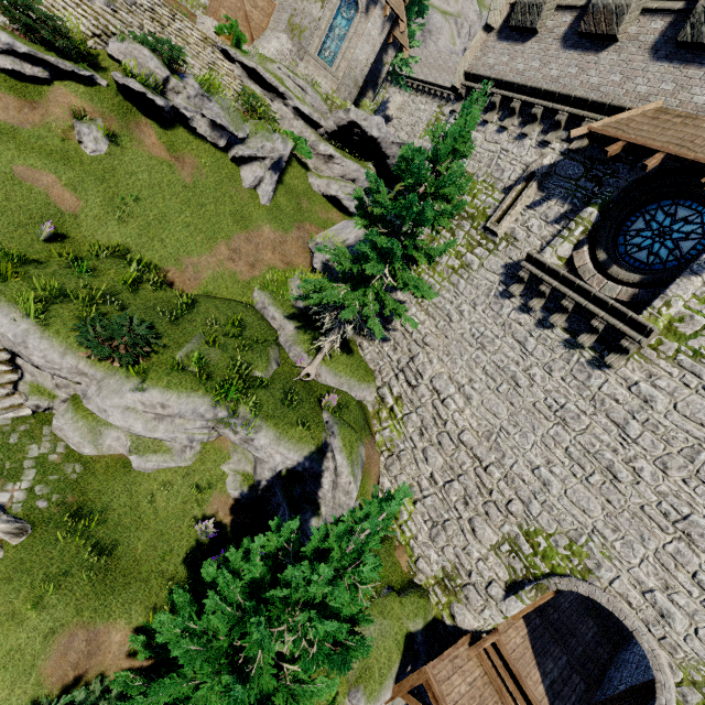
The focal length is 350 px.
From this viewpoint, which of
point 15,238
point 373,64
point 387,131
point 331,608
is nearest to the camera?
point 331,608

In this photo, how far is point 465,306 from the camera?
13227 mm

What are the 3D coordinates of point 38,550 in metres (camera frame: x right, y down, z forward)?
(-7.12, 4.47, 7.98)

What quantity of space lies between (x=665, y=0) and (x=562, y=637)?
20.5m

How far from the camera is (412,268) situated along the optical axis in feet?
50.5

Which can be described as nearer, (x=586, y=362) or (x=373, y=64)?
(x=586, y=362)

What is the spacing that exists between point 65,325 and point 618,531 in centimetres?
1592

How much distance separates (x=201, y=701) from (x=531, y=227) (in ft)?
48.4

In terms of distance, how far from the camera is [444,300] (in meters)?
14.0

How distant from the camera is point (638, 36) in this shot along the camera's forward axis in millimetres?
9984

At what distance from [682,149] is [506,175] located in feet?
17.0

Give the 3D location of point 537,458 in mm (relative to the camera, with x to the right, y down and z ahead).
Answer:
(5598, 3225, 10695)

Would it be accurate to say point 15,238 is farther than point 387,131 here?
No

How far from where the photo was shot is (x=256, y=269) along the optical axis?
55.3 ft

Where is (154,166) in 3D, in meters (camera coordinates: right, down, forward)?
(-8.22, -7.71, 14.65)

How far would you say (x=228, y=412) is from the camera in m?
10.4

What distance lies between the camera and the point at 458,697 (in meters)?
9.27

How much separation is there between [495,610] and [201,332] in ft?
42.3

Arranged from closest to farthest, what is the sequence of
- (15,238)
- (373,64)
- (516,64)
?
(15,238) → (516,64) → (373,64)

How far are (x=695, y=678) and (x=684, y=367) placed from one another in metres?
6.87

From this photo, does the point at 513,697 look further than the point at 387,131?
No

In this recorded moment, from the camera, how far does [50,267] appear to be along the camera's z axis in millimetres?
11281

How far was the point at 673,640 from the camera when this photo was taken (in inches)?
318
